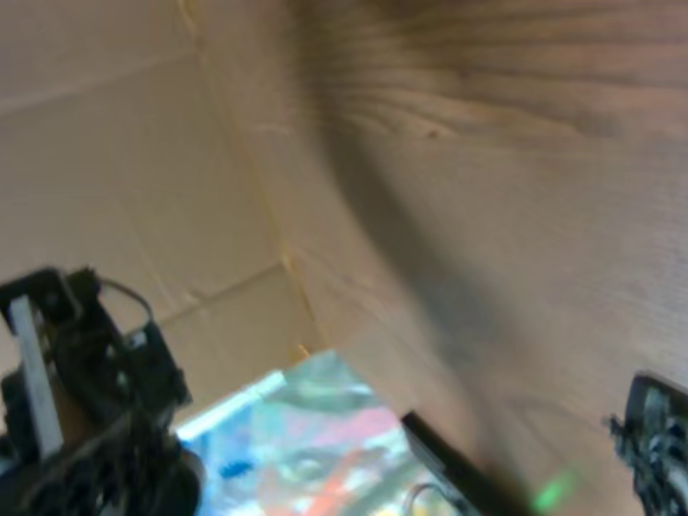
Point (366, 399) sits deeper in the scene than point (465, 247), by 770 mm.
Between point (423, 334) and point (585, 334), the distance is 222 mm.
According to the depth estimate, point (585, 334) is 244 mm from the camera.
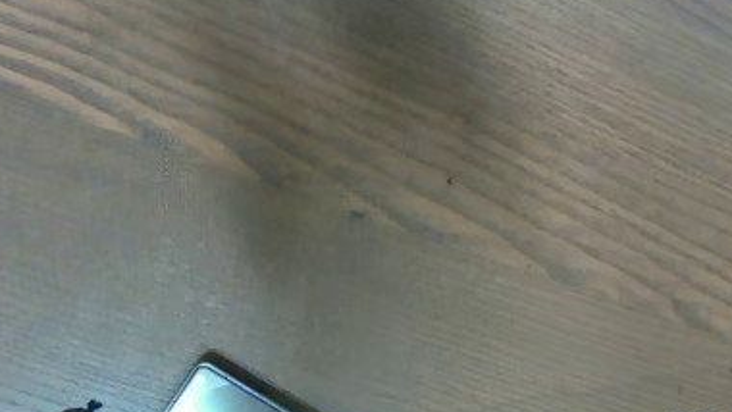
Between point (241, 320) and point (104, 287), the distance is 63 mm.
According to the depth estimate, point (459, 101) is 345 mm from the camera.
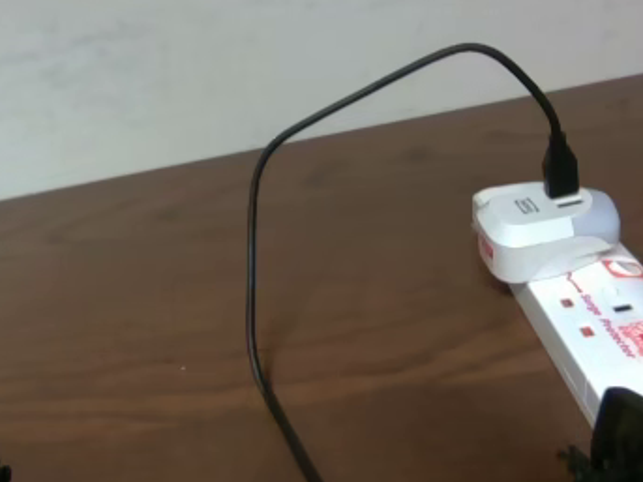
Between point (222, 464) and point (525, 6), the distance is 486 mm.
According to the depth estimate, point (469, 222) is 435 mm from the camera.
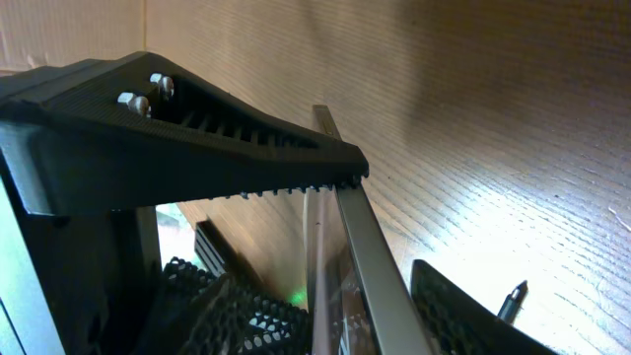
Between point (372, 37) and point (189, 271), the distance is 206 mm.
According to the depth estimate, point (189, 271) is 145 mm from the camera.
